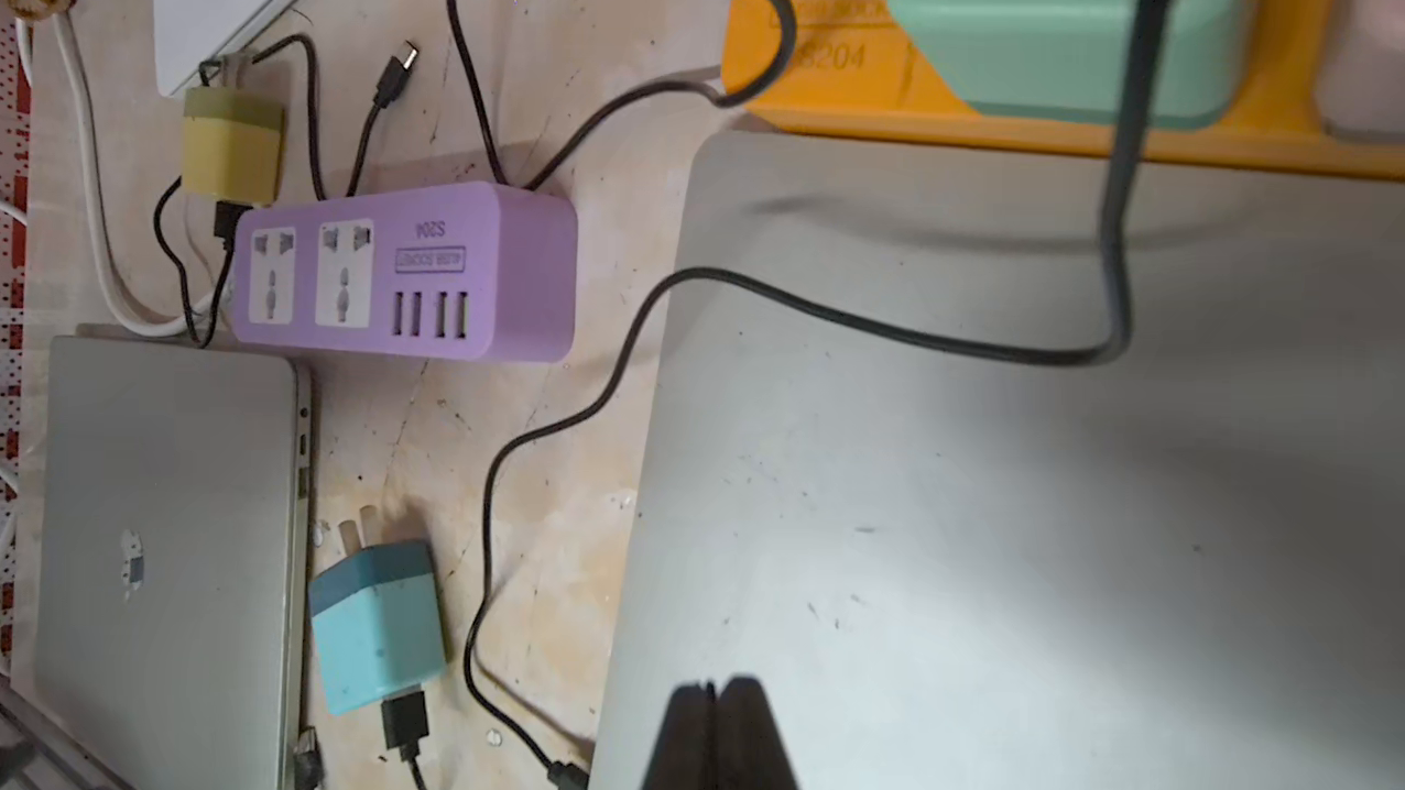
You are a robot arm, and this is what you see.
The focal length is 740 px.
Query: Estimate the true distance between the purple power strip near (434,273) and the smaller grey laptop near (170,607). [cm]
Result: roughly 26.9 centimeters
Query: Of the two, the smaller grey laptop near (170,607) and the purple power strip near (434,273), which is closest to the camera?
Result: The purple power strip is the nearer one.
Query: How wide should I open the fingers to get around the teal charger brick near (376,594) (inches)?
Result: Around 1.7 inches, I'd say.
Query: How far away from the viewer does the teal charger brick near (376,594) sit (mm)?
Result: Estimated at 248 millimeters.
